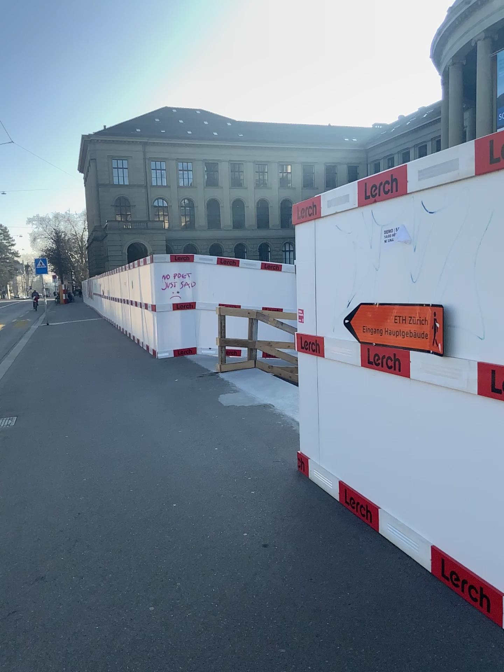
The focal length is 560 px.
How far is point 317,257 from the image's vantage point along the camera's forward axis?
3934 millimetres

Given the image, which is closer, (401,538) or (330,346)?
(401,538)

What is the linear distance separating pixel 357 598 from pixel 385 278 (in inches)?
65.8

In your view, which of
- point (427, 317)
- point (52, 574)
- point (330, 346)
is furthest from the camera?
point (330, 346)

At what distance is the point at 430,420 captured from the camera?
2812 mm

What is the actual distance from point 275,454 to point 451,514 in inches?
93.2

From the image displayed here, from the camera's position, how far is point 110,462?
15.8 feet

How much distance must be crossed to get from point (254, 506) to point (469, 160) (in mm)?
2539

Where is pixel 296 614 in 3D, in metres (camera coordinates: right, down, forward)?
(0.21, 1.31, 2.56)

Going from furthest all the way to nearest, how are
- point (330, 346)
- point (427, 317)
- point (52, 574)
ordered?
point (330, 346), point (52, 574), point (427, 317)

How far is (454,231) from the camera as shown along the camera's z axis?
2.58 m

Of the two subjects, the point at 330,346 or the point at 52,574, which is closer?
the point at 52,574

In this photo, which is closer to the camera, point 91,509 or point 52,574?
point 52,574

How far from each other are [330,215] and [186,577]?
7.78ft

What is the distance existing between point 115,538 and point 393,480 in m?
1.71

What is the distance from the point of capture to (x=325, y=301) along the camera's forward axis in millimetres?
3855

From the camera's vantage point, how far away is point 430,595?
264 centimetres

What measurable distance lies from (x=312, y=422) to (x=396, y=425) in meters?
1.15

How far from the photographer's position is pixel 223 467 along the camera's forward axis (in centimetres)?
461

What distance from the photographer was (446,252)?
2.64 metres

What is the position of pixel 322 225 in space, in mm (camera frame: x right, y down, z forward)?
(492, -703, 3809)

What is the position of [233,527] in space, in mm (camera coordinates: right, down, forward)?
(-108, 1241, 3475)

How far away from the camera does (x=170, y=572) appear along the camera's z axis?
300 cm
